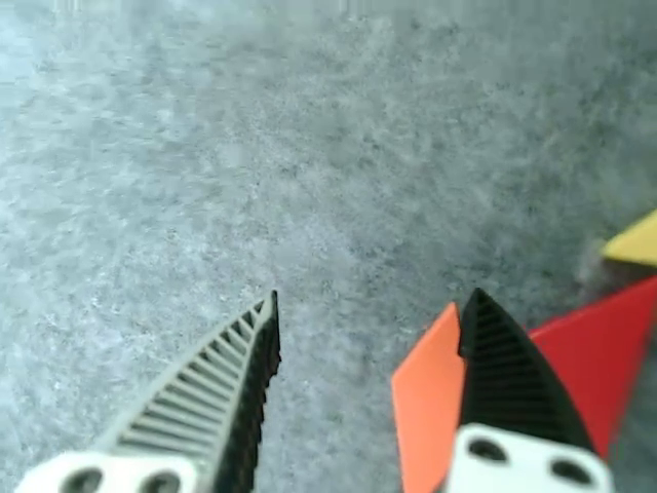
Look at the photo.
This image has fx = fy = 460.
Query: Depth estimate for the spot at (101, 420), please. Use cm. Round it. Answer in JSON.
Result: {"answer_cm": 20}
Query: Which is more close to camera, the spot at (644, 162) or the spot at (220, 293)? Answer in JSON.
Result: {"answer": "spot at (644, 162)"}
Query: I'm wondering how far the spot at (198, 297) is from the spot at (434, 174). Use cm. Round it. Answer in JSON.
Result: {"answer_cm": 10}
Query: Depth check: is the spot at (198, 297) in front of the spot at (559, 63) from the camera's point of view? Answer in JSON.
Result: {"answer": false}
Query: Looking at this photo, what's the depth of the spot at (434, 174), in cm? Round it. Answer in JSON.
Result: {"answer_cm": 17}
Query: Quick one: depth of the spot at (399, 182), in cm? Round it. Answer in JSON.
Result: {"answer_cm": 17}
